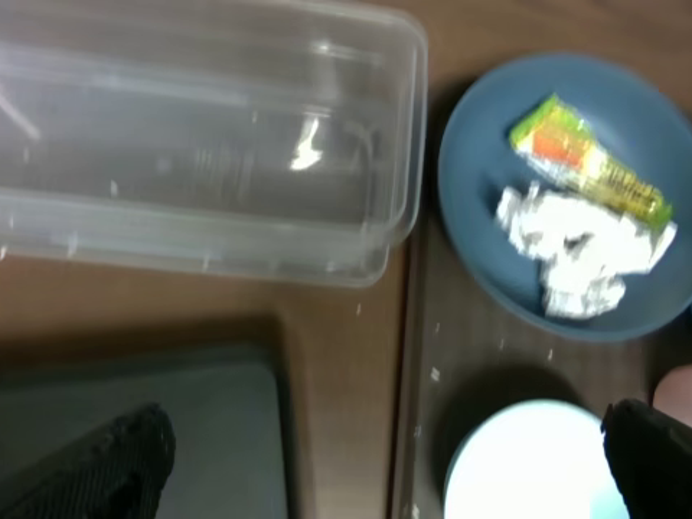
Give the two-axis move, ignoring depth, that centers the gripper on the blue plate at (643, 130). -> Right: 19.4 centimetres, then up: 0.6 centimetres.
depth of the blue plate -> 35.0 centimetres.
